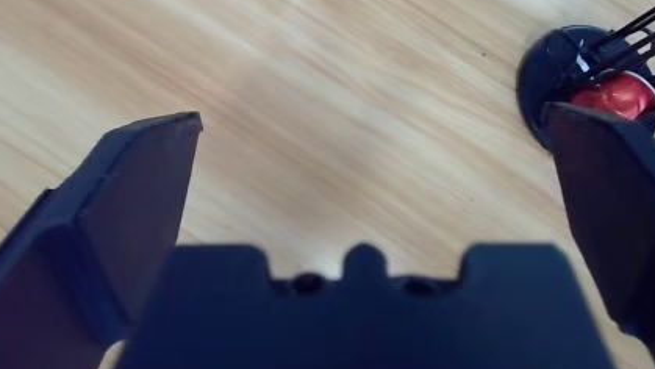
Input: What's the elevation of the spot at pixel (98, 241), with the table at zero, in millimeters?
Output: 227
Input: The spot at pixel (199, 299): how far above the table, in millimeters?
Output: 253
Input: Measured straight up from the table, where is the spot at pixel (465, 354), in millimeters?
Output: 263
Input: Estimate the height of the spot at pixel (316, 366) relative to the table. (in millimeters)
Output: 261
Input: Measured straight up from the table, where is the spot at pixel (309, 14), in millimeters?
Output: 0
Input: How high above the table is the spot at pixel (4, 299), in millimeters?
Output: 238
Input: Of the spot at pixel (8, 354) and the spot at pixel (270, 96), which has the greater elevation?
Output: spot at pixel (8, 354)
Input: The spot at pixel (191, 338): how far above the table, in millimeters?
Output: 256
